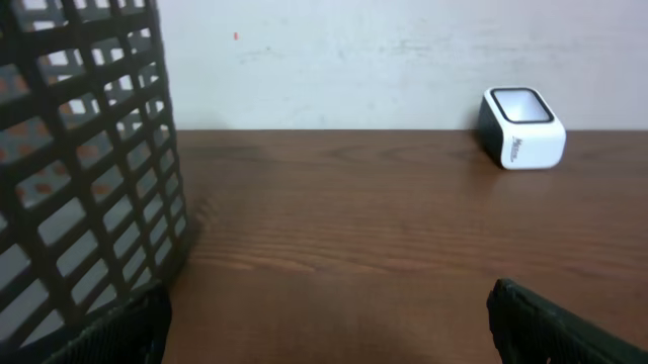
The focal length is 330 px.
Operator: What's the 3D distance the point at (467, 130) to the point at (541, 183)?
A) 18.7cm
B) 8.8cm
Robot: A) 18.7cm
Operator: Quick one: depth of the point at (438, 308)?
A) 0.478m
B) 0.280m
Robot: B) 0.280m
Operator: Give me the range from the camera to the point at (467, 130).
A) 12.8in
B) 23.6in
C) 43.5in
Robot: B) 23.6in
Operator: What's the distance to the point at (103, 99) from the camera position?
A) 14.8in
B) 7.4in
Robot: B) 7.4in
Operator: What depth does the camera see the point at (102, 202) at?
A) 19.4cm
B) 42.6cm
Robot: A) 19.4cm
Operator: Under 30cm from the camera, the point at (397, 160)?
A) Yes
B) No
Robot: B) No
